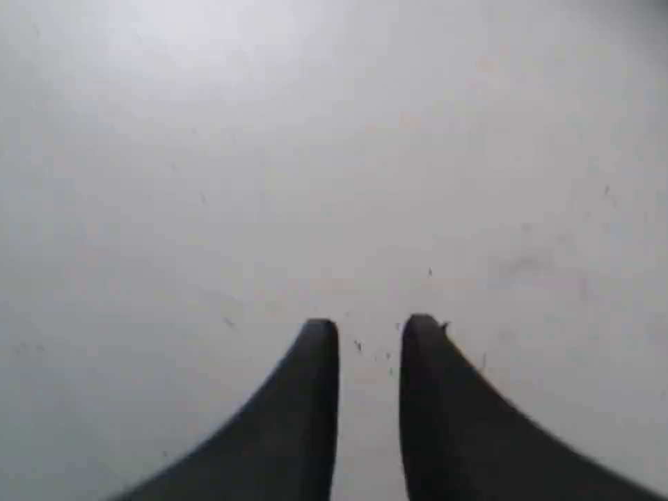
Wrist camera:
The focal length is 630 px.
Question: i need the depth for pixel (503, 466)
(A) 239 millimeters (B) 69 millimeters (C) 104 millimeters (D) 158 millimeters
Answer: B

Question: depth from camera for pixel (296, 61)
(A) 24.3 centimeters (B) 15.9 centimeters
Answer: A

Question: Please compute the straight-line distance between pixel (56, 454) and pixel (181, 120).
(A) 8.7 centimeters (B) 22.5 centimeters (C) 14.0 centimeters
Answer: C

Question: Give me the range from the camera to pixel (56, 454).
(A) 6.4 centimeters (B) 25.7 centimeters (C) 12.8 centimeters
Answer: B

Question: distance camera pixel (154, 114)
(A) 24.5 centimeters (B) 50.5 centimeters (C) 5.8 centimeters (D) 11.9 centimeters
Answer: A

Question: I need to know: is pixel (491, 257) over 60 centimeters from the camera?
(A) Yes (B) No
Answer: B

